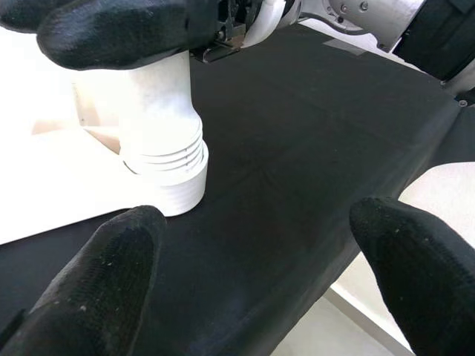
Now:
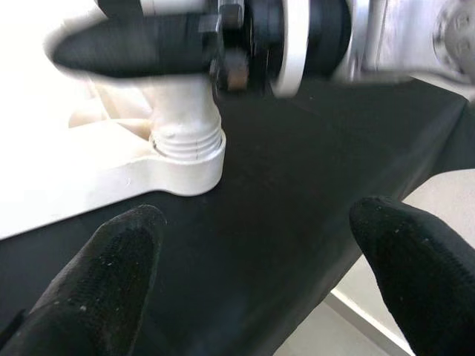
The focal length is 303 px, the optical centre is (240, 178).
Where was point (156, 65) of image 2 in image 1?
moved
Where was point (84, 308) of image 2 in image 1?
on the gripper
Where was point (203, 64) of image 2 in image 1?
moved
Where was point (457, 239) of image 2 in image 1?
on the gripper
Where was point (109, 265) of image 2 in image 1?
on the gripper
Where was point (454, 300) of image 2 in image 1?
on the gripper
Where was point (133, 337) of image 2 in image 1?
on the gripper
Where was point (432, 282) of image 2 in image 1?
on the gripper
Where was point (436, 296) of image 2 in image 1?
on the gripper
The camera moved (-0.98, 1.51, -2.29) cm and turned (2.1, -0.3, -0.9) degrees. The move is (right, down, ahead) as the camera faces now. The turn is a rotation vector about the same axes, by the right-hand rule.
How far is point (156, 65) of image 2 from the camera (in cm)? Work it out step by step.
Match in image 1: it moved, so can't triangulate
Depth ≈ 12.0 cm
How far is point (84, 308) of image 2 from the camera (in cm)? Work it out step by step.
Match in image 1: it moves with the camera, so can't triangulate
Depth ≈ 5.8 cm
